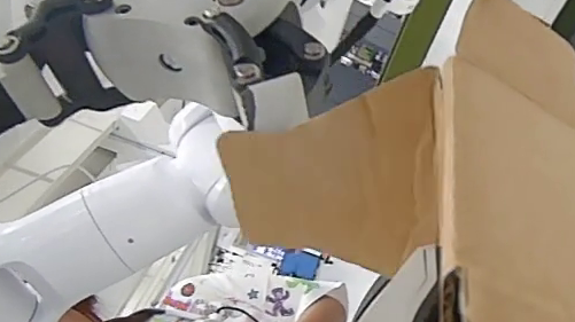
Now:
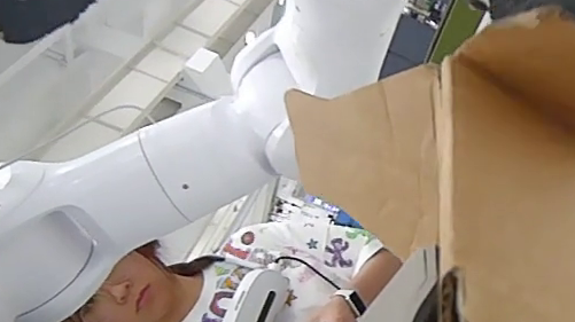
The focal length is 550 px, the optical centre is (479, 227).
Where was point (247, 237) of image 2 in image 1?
[187, 289]
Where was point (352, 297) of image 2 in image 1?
out of view
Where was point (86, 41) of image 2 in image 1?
hidden
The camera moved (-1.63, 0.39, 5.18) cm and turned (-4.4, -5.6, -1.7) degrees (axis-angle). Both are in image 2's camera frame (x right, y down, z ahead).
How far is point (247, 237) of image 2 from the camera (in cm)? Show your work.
In image 1: (187, 289)
Lens distortion: small
With the camera's turn undone = (187, 289) rotated by (4.4, 5.6, 1.7) degrees = (253, 237)
Disparity in x = 253 - 247 = 6 px, too small to triangulate
Depth ≈ 95.7 cm
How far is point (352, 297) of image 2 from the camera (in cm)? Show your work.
In image 1: out of view, so can't triangulate
Depth ≈ 93.7 cm
